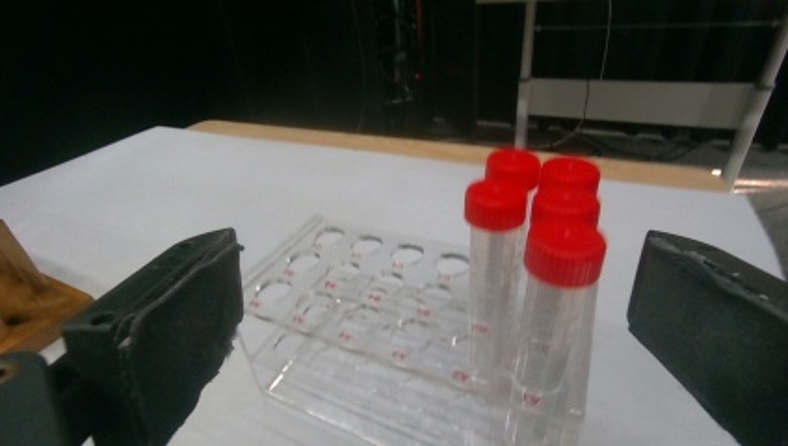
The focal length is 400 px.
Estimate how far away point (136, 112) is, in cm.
121.8
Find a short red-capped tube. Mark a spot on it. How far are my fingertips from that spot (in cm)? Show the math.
Where the fingertips would meet: pixel (425, 253), depth: about 11.2 cm
Short red-capped tube: pixel (569, 171), depth: about 14.6 cm
Forward = object depth - fingertip depth = 14.6 - 11.2 = 3.4 cm
Right of the fingertips: about 5.5 cm
Down from the fingertips: about -2.7 cm
Straight-line distance = sqrt(forward^2 + right^2 + down^2) = sqrt(3.4^2 + 5.5^2 + (-2.7)^2) = 7.0 cm
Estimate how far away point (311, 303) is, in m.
0.18
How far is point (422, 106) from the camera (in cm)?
215.6
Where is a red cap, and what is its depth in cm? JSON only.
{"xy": [565, 248], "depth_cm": 10.8}
